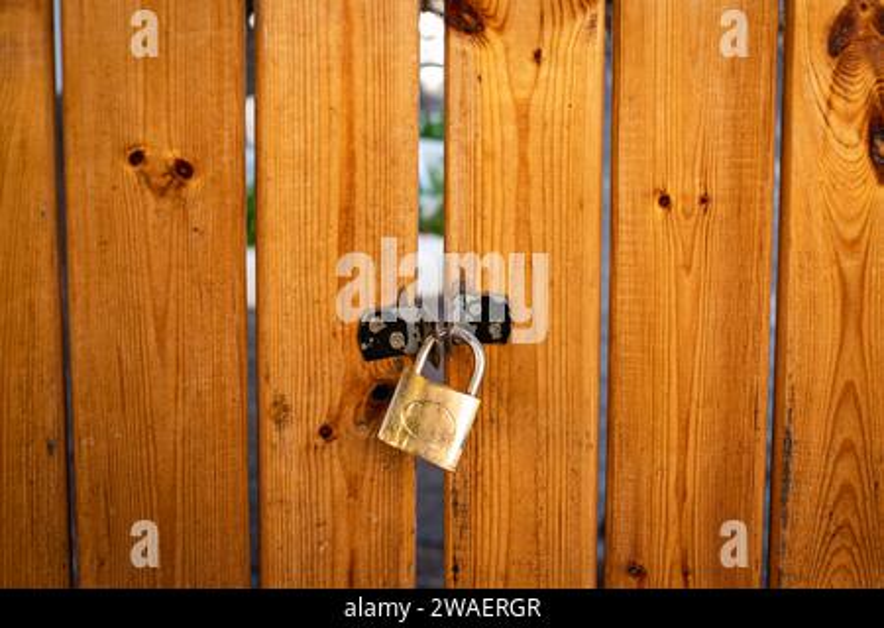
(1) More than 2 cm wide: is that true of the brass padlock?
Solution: Yes
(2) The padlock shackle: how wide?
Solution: 3.5 cm
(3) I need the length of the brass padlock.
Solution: 7.2 cm
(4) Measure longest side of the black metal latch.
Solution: 8.8 cm
